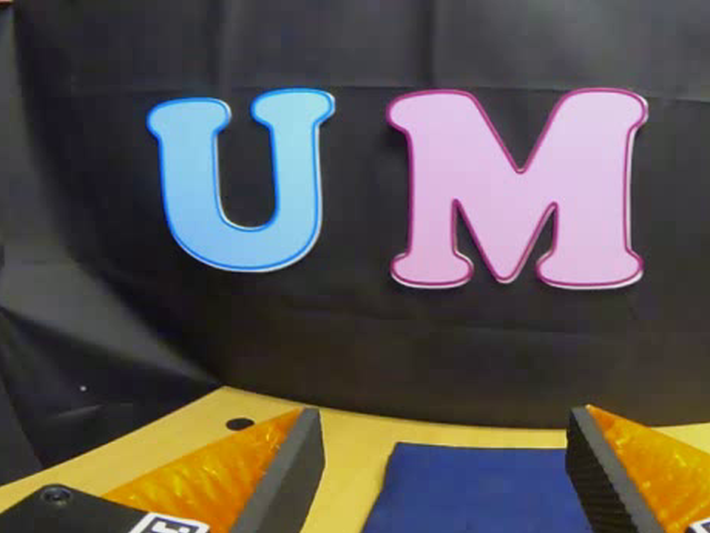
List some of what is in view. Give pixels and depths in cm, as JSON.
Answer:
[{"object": "dark blue folded denim jeans", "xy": [473, 501], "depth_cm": 55.9}]

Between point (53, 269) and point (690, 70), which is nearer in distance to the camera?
point (690, 70)

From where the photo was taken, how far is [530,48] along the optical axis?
591 millimetres

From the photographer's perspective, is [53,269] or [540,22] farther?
[53,269]

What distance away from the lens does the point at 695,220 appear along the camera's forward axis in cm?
57.2

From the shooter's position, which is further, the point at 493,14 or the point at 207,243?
the point at 207,243

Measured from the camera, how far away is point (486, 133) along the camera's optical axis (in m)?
0.629

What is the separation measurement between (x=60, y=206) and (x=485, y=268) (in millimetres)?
805

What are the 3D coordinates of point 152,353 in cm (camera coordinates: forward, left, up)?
(93.0, 41.0, -20.7)

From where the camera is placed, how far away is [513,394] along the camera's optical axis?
0.735 metres

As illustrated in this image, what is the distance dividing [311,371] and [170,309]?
0.283 meters

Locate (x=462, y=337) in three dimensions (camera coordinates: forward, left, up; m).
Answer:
(0.721, -0.156, -0.123)

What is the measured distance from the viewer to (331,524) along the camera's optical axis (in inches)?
22.06

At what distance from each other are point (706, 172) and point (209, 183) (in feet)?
2.464

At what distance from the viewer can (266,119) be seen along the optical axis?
0.706 m

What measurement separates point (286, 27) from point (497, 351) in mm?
648

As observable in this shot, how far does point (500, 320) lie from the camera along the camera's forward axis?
27.27 inches

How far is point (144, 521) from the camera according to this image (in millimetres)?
78
